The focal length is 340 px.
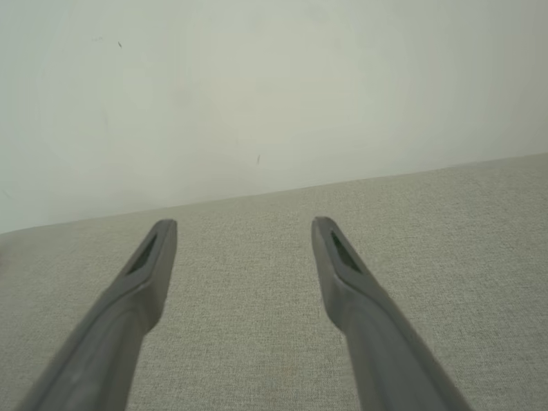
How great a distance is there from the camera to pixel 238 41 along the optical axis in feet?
1.824

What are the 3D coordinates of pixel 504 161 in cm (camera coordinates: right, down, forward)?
(31.0, -5.9, 46.9)

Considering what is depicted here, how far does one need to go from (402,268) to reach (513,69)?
44.3 centimetres

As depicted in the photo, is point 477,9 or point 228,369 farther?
point 477,9

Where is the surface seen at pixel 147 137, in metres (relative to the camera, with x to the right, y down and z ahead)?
(-0.242, -0.131, 0.641)

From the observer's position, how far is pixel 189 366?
0.811 ft

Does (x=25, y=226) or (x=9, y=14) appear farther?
(x=25, y=226)

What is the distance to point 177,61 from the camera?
0.577 meters

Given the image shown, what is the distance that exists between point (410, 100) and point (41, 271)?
0.601 meters

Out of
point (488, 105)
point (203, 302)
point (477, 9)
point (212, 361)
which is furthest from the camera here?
point (488, 105)

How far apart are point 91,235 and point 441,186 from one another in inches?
18.53

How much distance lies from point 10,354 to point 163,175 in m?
0.434

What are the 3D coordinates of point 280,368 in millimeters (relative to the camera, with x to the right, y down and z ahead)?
(4, 115, 233)

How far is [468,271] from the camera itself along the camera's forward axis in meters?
0.279

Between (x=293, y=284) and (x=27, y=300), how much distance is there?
29.9cm

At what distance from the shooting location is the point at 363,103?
1.905ft

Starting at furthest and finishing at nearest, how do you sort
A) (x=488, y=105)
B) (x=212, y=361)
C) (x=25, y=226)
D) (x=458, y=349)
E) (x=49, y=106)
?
(x=25, y=226)
(x=49, y=106)
(x=488, y=105)
(x=212, y=361)
(x=458, y=349)

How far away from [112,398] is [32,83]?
2.442 feet

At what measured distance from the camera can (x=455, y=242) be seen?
312 millimetres

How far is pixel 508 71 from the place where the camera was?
0.540 m

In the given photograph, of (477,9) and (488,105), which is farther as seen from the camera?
(488,105)

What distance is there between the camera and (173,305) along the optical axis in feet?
0.999

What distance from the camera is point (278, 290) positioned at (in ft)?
0.978
